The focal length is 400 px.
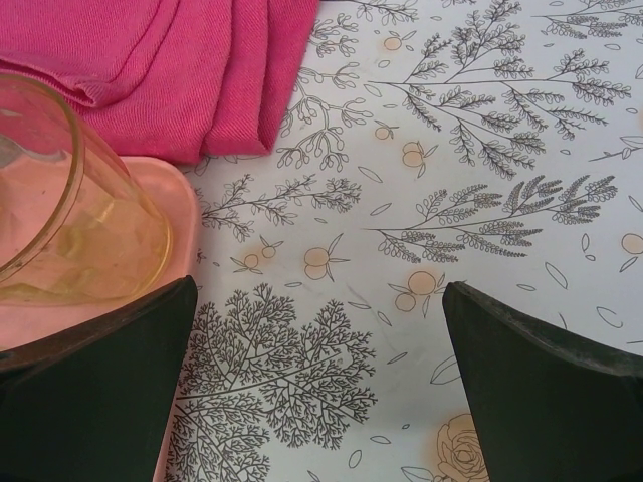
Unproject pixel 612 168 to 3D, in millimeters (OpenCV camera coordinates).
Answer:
(129, -32, 175)

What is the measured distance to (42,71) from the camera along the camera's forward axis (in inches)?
7.36

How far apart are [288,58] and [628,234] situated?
0.591 feet

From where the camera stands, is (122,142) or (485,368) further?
(122,142)

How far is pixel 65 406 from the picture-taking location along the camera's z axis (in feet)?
0.25

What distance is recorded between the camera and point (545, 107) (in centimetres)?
18.8

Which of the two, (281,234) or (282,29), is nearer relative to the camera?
(281,234)

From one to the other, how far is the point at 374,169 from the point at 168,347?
119 mm

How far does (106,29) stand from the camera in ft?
0.70

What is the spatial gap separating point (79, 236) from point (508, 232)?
16.5 cm

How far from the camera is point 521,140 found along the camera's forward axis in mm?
185

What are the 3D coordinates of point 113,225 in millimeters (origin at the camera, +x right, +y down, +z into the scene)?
(-73, -5, 136)

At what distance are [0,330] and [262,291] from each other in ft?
0.42

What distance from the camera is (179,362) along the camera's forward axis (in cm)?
13.4

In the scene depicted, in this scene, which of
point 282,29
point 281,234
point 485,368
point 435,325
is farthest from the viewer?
point 282,29

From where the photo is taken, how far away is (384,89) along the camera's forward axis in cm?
20.2

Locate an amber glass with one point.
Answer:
(70, 211)

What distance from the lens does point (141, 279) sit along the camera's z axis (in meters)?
0.17
